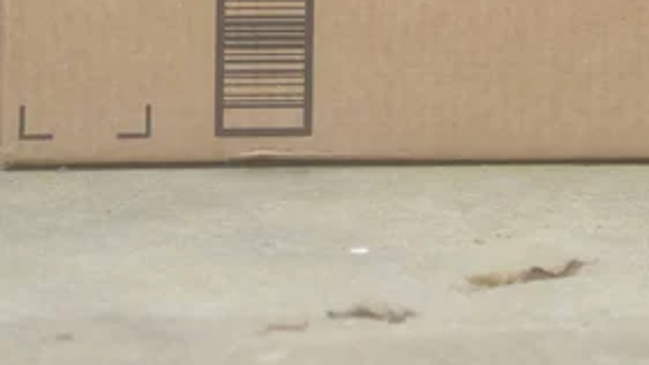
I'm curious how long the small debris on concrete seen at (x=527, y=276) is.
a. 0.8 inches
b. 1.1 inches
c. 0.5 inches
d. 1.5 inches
d. 1.5 inches
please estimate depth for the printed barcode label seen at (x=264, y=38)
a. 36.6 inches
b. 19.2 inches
a. 36.6 inches
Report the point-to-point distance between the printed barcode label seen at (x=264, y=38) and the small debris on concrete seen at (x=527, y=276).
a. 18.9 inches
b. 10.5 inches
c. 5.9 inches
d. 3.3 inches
c. 5.9 inches
